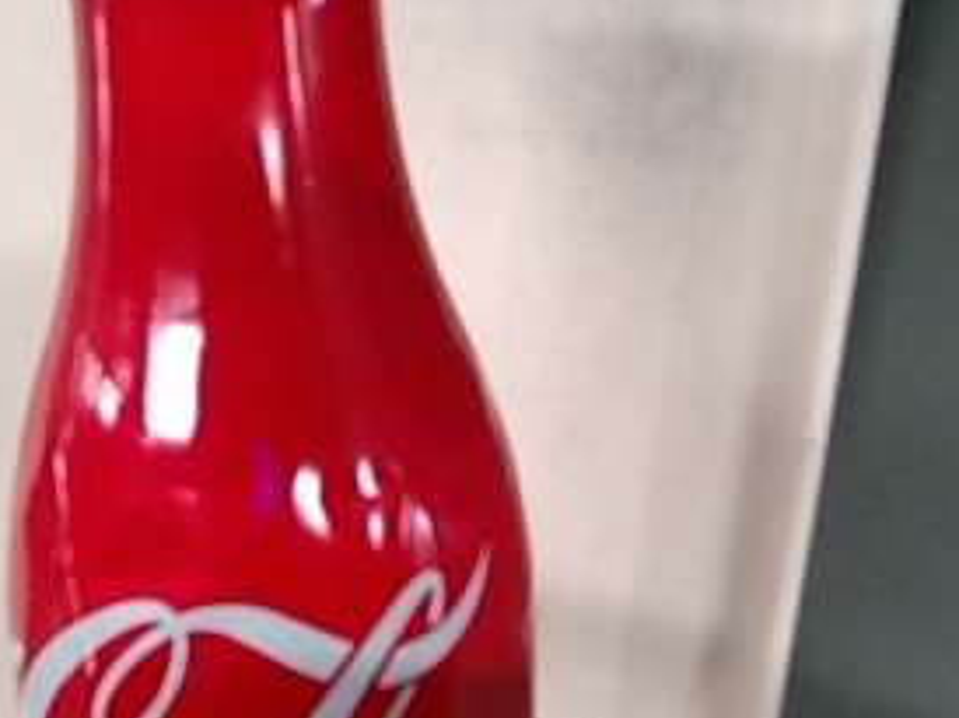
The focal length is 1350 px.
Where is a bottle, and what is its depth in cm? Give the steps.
Pixel: (271, 572)
Edges: (25, 433), (494, 422)
Size in the image = sqrt((494 - 25)^2 + (433 - 422)^2) = 469 px
Physical size ≈ 3.8 cm
Depth = focal length * physical size / size in the image = 1350 * 3.8 / 469 = 10.9 cm
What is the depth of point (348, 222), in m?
0.104
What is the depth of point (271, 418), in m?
0.102
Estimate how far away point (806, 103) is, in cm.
21.5
